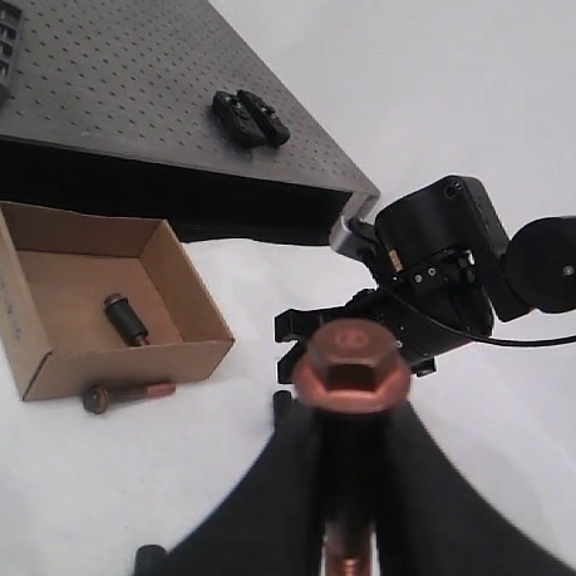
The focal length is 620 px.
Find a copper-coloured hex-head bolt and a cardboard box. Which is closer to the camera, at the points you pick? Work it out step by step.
Copper-coloured hex-head bolt: at (352, 370), depth ≈ 9.5 cm
Cardboard box: at (50, 264), depth ≈ 51.6 cm
Depths: 9.5 < 51.6
Answer: copper-coloured hex-head bolt
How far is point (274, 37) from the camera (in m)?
1.093
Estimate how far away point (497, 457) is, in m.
0.689
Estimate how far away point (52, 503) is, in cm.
37.2
